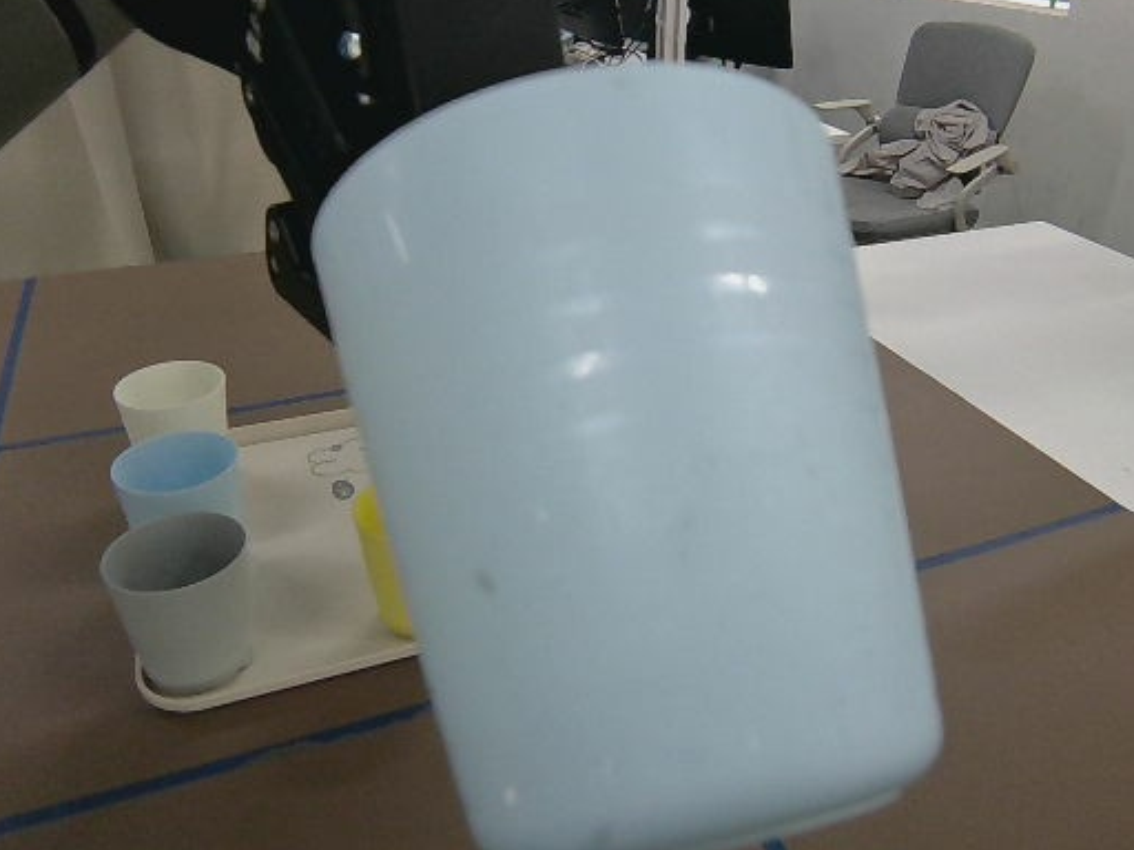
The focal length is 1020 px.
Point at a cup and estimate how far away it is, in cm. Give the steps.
Pixel: (189, 554)
Endpoints: (173, 517), (178, 694)
Span in pixels = √((178 - 173)² + (694 - 517)²) = 177 px
Real span ≈ 10.0 cm
Depth = focal length · real span / span in pixels = 1020 · 10.0 / 177 = 57.6 cm
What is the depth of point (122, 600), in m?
0.555
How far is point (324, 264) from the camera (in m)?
0.144
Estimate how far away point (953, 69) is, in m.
2.951
